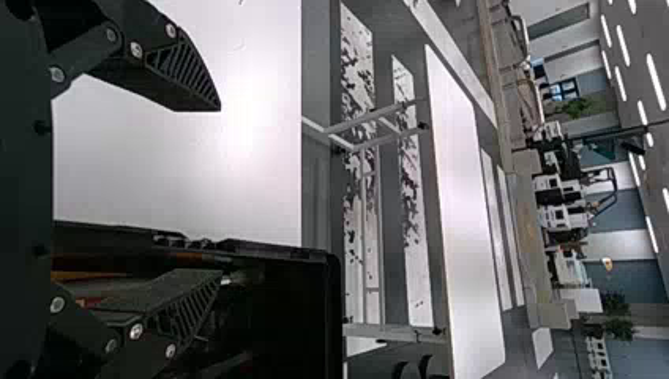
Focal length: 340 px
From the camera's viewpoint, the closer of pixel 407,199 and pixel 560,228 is pixel 407,199.
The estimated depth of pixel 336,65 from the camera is 216 centimetres.
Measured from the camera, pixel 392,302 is 220 centimetres away.
